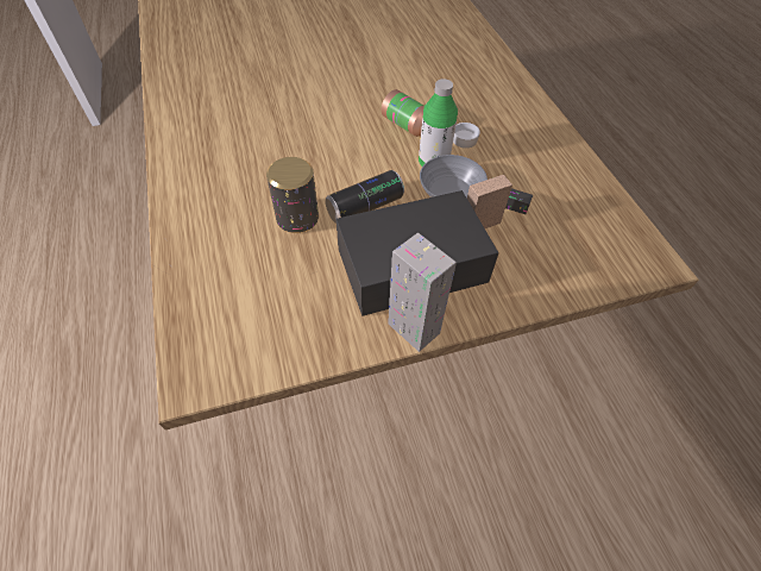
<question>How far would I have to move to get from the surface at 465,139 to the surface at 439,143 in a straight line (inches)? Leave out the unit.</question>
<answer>3.9</answer>
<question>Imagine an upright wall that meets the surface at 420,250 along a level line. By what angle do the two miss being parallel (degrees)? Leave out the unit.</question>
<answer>90</answer>
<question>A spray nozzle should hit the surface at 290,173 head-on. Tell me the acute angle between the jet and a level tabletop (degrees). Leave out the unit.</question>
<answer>90</answer>
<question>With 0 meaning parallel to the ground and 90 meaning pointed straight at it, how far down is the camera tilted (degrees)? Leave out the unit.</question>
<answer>55</answer>
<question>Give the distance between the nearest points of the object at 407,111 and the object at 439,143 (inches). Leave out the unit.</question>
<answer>0.4</answer>
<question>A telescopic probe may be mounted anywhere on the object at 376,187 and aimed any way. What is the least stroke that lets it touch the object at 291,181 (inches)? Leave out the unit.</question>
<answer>0.5</answer>
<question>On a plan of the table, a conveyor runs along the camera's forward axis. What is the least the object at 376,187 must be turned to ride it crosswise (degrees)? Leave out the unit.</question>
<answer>31</answer>
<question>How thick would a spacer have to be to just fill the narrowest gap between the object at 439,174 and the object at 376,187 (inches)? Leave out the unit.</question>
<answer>1.2</answer>
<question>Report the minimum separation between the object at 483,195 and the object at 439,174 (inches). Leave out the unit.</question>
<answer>0.5</answer>
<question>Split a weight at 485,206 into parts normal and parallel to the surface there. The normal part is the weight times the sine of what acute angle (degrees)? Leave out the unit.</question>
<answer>0</answer>
